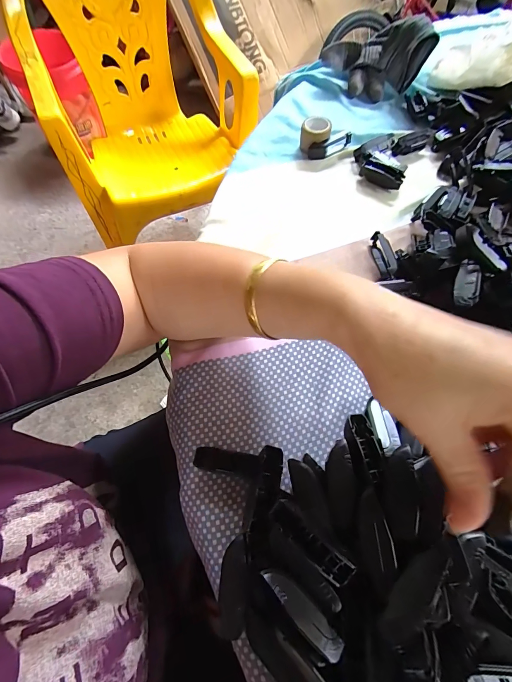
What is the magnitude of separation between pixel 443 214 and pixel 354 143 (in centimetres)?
14.7

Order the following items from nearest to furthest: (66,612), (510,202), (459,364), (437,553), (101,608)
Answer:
(459,364) → (437,553) → (66,612) → (101,608) → (510,202)

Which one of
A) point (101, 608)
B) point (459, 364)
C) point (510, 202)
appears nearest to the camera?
point (459, 364)

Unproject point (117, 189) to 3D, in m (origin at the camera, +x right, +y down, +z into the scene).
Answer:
(-0.502, -0.543, 1.192)

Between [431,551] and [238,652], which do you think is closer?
[431,551]

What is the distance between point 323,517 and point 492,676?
0.123 meters

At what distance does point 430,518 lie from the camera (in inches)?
7.15

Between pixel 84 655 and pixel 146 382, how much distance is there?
0.953 meters

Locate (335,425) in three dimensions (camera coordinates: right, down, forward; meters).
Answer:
(0.064, 0.069, 0.257)

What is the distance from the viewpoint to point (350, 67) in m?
0.449

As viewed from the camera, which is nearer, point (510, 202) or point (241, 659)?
point (241, 659)

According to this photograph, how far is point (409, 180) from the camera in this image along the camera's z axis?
0.375 metres

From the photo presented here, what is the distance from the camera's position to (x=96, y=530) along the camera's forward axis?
0.769 feet

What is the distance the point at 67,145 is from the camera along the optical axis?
2.749ft

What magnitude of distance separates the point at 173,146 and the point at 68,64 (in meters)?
0.636

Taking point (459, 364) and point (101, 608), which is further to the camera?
point (101, 608)

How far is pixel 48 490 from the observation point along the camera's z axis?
20.9cm

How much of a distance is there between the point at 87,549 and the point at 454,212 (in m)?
0.446

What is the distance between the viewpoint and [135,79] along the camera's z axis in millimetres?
1100

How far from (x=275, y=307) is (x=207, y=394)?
110 millimetres

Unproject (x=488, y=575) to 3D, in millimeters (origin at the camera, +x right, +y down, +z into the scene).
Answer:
(136, 138, 183)

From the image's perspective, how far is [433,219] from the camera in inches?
13.15

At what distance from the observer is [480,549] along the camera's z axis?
0.193m
